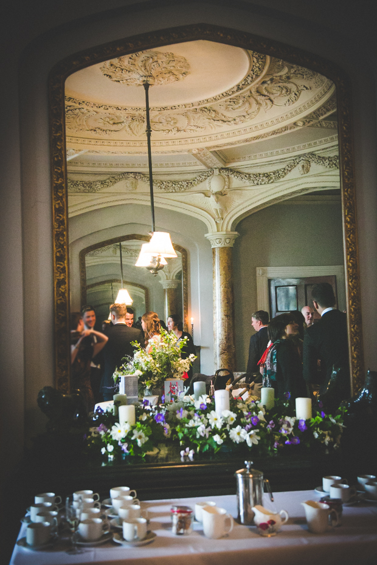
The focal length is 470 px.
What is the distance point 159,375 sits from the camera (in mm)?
3254

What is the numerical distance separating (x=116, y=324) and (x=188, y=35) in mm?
1748

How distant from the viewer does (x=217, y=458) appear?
2426mm

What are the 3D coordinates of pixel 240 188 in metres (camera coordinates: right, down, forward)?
(0.43, -0.77, 3.81)

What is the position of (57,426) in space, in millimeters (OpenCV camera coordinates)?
(-670, 738, 2383)

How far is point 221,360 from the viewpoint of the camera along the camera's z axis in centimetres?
351

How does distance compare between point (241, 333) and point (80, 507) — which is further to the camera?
point (241, 333)

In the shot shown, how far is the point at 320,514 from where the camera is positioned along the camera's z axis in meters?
1.82

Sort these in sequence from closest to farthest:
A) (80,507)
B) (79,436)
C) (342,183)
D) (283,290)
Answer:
(80,507)
(79,436)
(342,183)
(283,290)

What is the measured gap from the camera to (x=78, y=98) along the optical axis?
307 centimetres

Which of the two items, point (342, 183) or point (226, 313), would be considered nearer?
point (342, 183)

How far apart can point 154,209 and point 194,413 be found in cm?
154

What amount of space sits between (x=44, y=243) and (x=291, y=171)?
2072mm

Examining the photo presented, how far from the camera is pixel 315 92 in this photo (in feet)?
11.0

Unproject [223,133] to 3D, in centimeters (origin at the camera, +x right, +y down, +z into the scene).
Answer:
(32, -134, 420)

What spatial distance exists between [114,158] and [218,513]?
99.9 inches

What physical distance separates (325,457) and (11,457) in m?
1.62

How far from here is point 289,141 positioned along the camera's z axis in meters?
3.83

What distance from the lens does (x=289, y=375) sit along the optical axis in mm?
3145

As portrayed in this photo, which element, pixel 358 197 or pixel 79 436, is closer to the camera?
pixel 79 436

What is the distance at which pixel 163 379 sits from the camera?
3.27m

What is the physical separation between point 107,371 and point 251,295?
1.31 metres

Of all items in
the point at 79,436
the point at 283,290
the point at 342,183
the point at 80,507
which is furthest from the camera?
the point at 283,290
